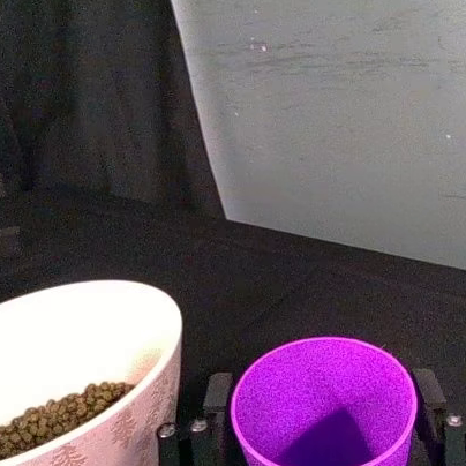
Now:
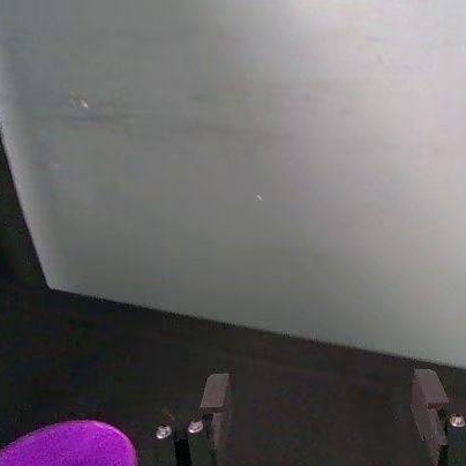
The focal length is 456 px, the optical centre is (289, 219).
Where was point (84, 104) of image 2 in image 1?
[263, 48]
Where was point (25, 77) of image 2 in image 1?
[210, 27]
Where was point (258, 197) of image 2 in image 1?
[447, 138]
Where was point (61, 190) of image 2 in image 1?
[240, 137]
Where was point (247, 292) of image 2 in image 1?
[426, 243]
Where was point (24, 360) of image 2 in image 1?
[231, 285]
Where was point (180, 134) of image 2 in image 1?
[361, 72]
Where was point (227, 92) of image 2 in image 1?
[417, 20]
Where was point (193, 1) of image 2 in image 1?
out of view
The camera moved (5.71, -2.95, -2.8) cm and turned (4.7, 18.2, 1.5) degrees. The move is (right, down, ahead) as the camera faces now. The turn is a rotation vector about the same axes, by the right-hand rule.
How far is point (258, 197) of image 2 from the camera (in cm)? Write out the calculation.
Match in image 1: (447, 138)
Lens distortion: small
Corrected for the turn = (447, 138) rotated by (-4.7, -18.2, -1.5) degrees = (294, 178)
Parallax in x = 294 - 258 = 36 px
Pixels from centre = 294 - 289 = 5 px
Depth = (focal length * move right - pixels from centre * move ahead) / parallax = (456 * 5.71 - 5 * (-2.8)) / 36 = (2603.76 - (-14)) / 36 = 2617.76 / 36 = 72.7 cm
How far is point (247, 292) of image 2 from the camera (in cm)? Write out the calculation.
Match in image 1: (426, 243)
Lens distortion: small
Corrected for the turn = (426, 243) rotated by (-4.7, -18.2, -1.5) degrees = (279, 278)
Parallax in x = 279 - 247 = 32 px
Pixels from centre = 279 - 289 = -10 px
Depth = (focal length * move right - pixels from centre * move ahead) / parallax = (456 * 5.71 - (-10) * (-2.8)) / 32 = (2603.76 - 28) / 32 = 2575.76 / 32 = 80.5 cm
